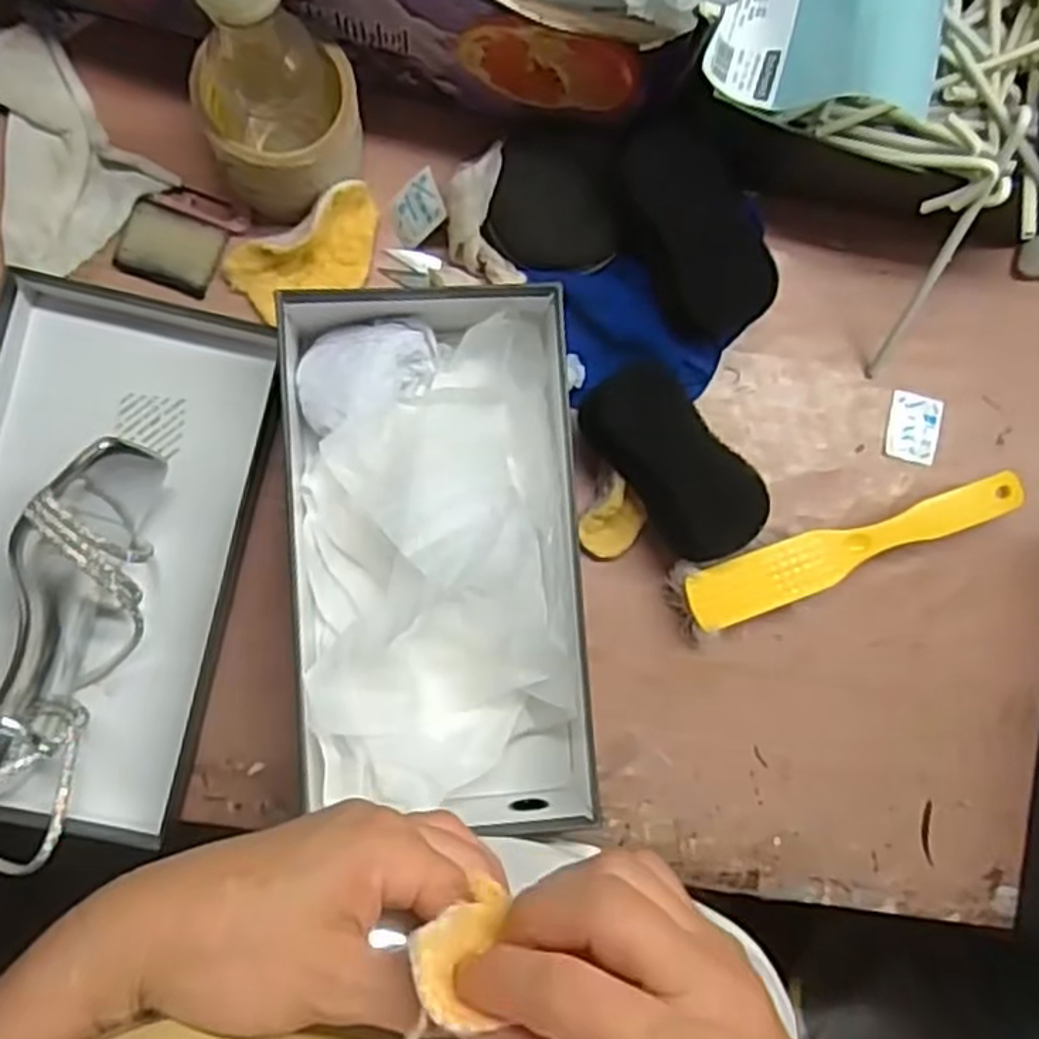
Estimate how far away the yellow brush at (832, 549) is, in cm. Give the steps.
Edge pixels: (685, 608), (1024, 491)
Actual size across the view: about 22.6 cm
Apparent size = sqrt((1024 - 685)^2 + (608 - 491)^2) = 359 px
Focal length: about 890 px
Depth = focal length * actual size / apparent size = 890 * 22.6 / 359 = 56.0 cm
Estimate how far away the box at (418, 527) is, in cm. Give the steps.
Edge pixels: (444, 290), (477, 829)
Actual size across the view: about 30.9 cm
Apparent size = sqrt((477 - 444)^2 + (829 - 290)^2) = 540 px
Depth = focal length * actual size / apparent size = 890 * 30.9 / 540 = 50.9 cm
